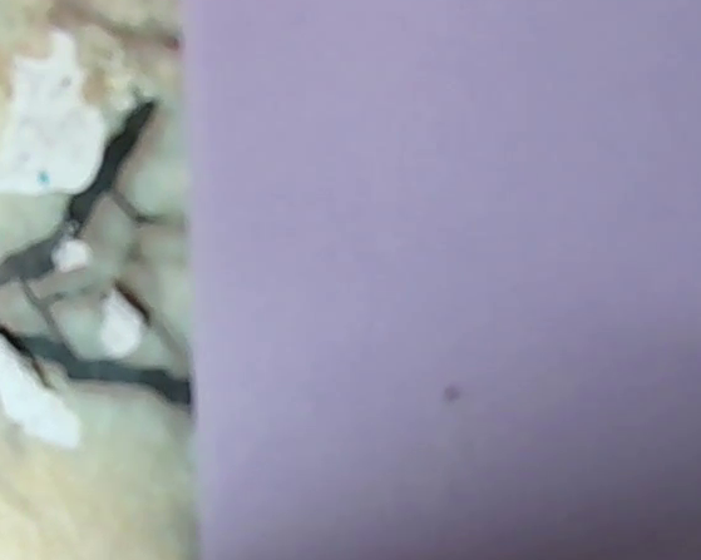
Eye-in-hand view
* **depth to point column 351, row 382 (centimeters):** 6
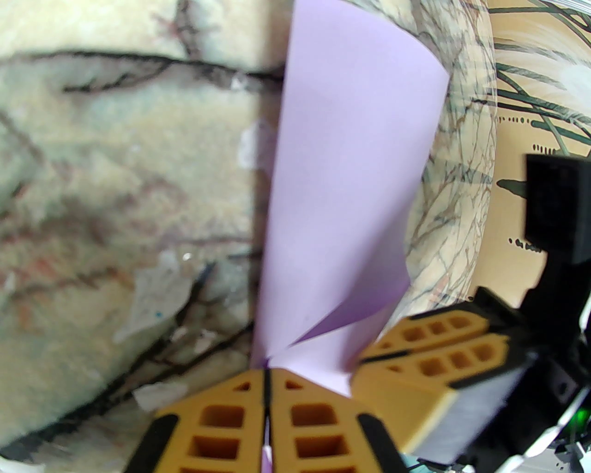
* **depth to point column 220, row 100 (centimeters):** 6
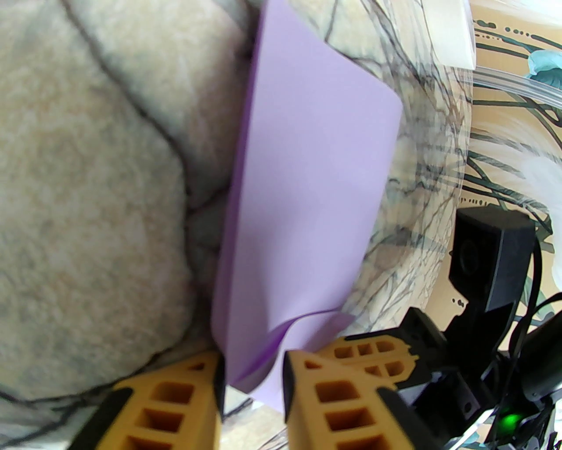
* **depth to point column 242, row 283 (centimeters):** 8
